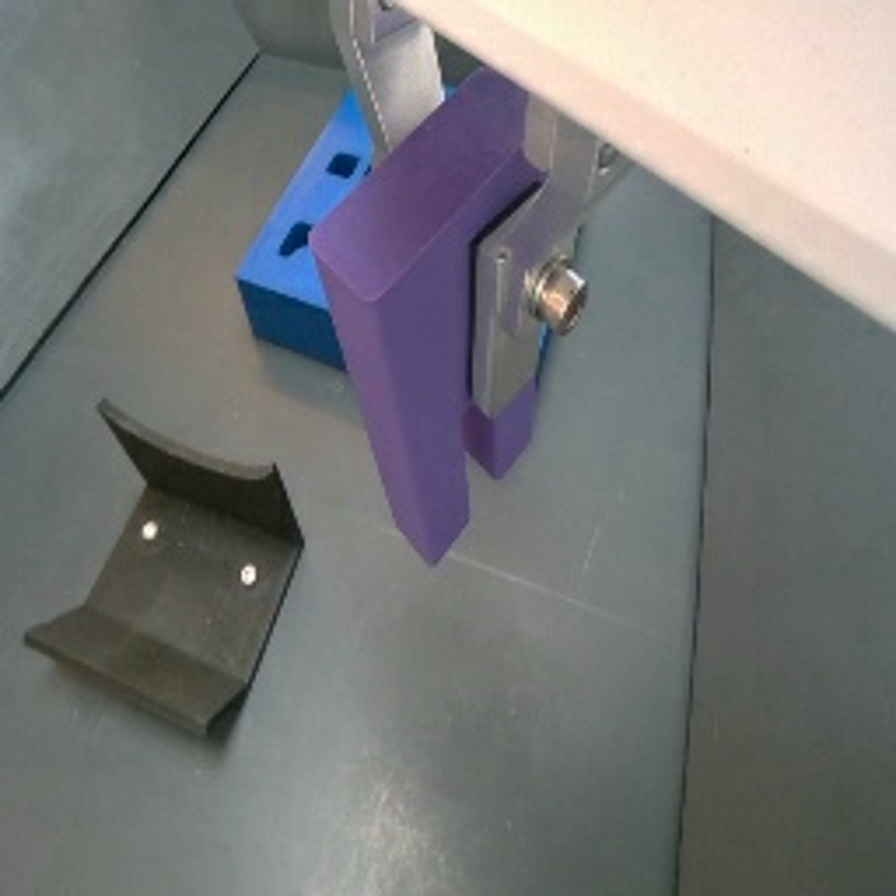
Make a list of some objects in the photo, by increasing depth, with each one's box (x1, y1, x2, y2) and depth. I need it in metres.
- black plastic bracket: [24, 402, 304, 735], 0.340 m
- blue block: [238, 94, 374, 371], 0.397 m

